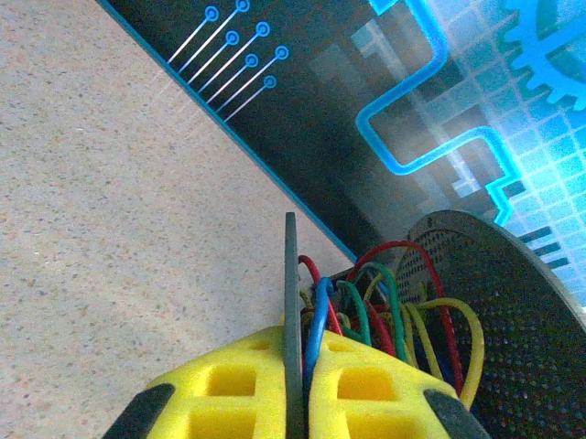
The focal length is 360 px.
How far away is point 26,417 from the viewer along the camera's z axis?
0.22 metres

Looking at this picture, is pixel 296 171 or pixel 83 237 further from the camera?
pixel 296 171

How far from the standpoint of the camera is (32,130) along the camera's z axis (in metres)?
0.30

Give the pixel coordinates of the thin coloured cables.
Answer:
[367,307]

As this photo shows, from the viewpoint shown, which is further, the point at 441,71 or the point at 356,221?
the point at 356,221

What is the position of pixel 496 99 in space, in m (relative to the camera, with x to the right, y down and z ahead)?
(0.271, -0.159, 0.469)

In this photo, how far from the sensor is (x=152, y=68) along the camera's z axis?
1.481ft

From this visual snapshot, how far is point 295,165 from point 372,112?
14.6 cm

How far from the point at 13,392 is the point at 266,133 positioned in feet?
1.41

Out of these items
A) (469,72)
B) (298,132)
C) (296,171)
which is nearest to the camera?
(469,72)

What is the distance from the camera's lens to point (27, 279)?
0.814 ft

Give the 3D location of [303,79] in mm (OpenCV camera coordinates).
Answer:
(15, -192, 488)

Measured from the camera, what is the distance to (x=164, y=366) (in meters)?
0.30

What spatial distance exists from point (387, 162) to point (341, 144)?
0.08 m

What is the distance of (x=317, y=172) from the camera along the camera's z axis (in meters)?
0.58

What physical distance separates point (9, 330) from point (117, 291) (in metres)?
0.08

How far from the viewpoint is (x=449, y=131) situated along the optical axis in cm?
50.6

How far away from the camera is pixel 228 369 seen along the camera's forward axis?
0.07 meters
